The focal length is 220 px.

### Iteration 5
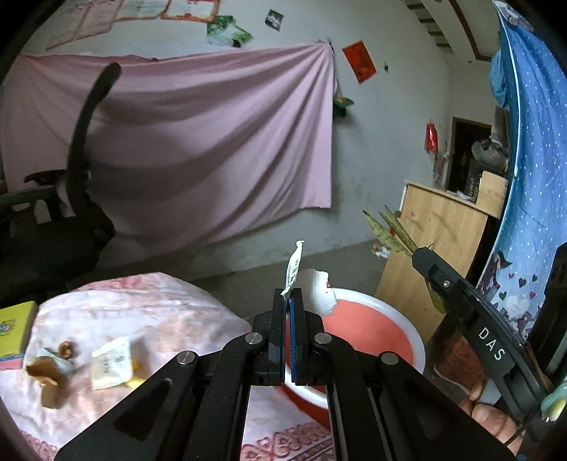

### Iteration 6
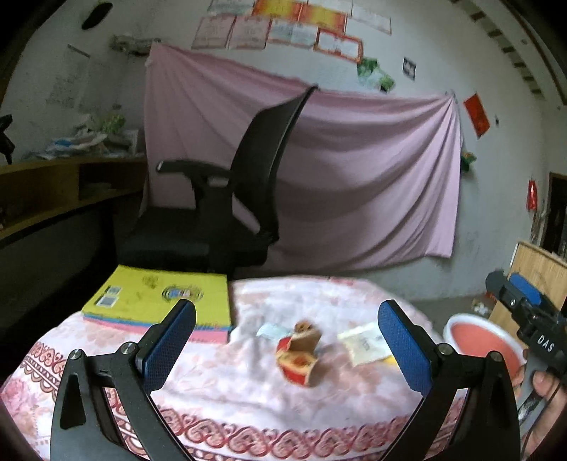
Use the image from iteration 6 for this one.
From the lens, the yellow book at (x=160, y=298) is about 25.8 centimetres away.
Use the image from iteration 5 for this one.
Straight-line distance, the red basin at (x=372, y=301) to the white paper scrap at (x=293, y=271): 36.7 centimetres.
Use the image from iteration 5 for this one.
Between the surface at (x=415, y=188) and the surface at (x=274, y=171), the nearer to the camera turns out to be the surface at (x=415, y=188).
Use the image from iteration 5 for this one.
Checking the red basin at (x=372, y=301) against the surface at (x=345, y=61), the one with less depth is the red basin at (x=372, y=301).
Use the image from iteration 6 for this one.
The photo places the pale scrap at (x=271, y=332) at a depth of 25.3 centimetres.
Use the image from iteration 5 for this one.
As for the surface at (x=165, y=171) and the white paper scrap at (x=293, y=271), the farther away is the surface at (x=165, y=171).
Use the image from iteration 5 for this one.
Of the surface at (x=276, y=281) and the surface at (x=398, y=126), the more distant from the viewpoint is the surface at (x=398, y=126).
